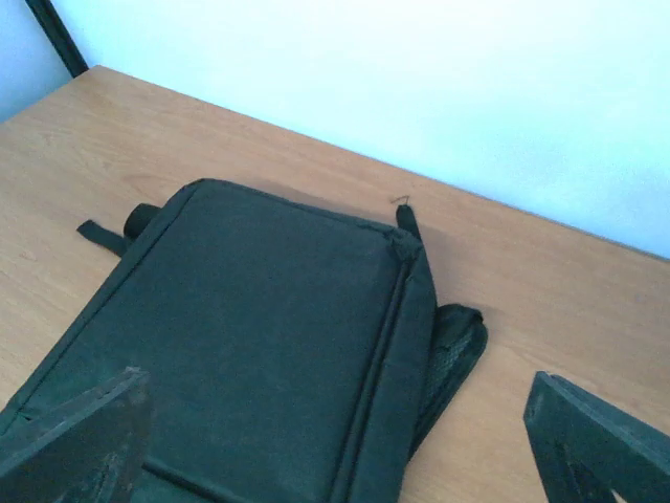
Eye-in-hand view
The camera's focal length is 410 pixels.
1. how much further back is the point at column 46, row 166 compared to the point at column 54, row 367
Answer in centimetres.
29.7
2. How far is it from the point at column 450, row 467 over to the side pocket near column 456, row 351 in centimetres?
10.6
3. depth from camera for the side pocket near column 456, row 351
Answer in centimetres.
41.2
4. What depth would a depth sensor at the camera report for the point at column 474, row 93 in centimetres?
47.2
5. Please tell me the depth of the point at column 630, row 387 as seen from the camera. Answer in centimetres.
40.5
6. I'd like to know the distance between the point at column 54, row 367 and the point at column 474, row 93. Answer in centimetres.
50.5
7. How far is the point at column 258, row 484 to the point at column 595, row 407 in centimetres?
29.0
